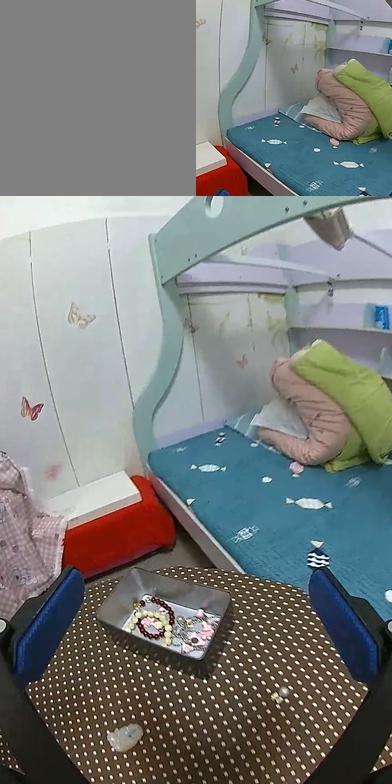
Can you tell if the red box at column 205, row 188 is closer to the camera than the spot at column 271, row 121?
Yes.
Which is farther out, the spot at column 229, row 112 or the bunk bed at column 374, row 166?
I'd go with the spot at column 229, row 112.
Work out how far the spot at column 334, row 169 is from the camera's viewpoint. Roughly is fine.
About 3 ft from the camera.
In terms of depth, which comes first from the camera: the spot at column 207, row 169 or the spot at column 309, row 129?
The spot at column 207, row 169 is closer.
Say whether the spot at column 376, row 35 is located less than 9.7 ft from the camera that shot this.
Yes.
Next, the distance between the red box at column 205, row 188 and the bunk bed at column 374, row 166. Roughly is fine.
Approximately 3 ft.
Estimate the camera's range to the spot at column 236, row 123. Roughly is fine.
I'd say 5 ft.
Kindly provide the distance between the spot at column 236, row 123 and the spot at column 334, row 169. Roughly is fine.
Around 3 ft, point to point.
